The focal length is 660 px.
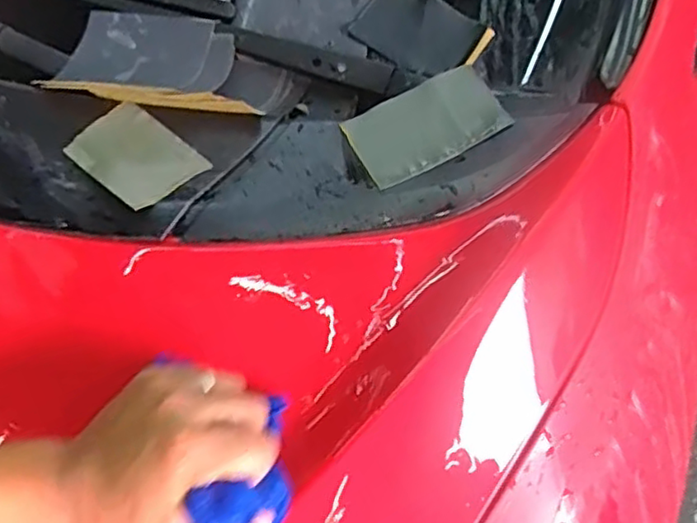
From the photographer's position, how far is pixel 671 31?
21.85 inches

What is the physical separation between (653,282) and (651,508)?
177mm

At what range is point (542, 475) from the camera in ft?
1.459

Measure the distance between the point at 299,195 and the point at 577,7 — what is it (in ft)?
1.044

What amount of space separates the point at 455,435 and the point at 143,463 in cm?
20.2

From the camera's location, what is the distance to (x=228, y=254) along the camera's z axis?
483 mm

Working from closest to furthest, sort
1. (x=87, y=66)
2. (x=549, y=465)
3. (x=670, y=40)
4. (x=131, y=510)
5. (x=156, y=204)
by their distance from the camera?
(x=131, y=510), (x=549, y=465), (x=156, y=204), (x=670, y=40), (x=87, y=66)

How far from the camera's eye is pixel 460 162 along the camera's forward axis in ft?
1.639

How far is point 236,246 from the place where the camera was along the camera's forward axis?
484 millimetres

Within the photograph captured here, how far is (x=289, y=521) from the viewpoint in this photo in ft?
1.314

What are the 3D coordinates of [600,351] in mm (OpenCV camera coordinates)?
(188, 67, 489)

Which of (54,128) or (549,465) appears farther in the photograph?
(54,128)

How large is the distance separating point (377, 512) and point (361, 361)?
0.312 ft

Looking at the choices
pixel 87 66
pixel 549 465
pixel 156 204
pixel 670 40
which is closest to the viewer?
pixel 549 465

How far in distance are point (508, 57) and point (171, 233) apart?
1.093 feet

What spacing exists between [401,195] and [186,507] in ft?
0.873

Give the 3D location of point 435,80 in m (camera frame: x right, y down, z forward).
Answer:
(0.070, -0.146, 0.527)

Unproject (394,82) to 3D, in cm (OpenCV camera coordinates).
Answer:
(3.9, -15.0, 55.2)

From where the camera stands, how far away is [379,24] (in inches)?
23.91

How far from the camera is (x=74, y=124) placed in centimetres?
55.4

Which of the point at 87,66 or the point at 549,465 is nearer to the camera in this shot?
the point at 549,465

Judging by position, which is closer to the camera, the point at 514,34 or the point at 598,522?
the point at 598,522

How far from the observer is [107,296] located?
0.476 metres
